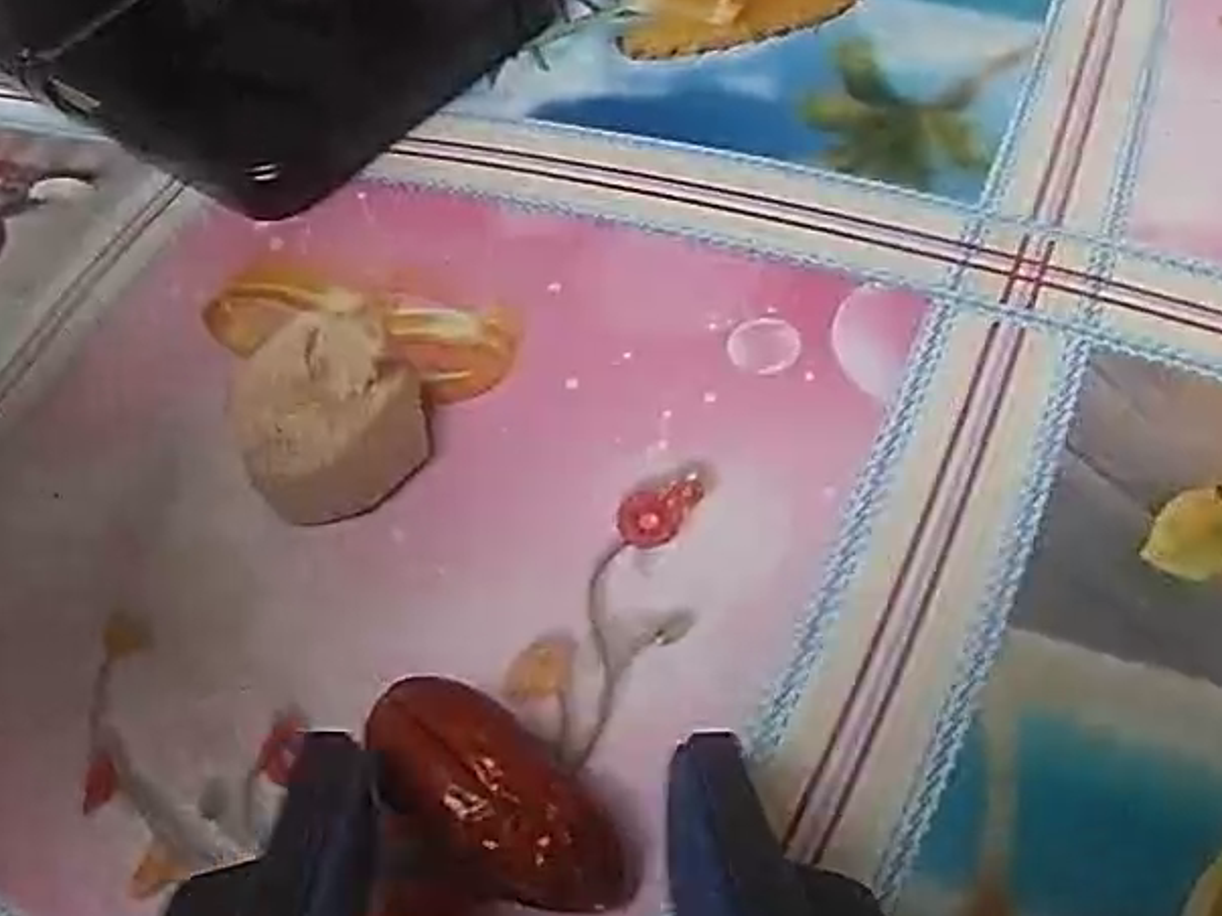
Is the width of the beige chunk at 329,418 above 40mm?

No.

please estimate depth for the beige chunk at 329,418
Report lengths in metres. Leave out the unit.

0.167

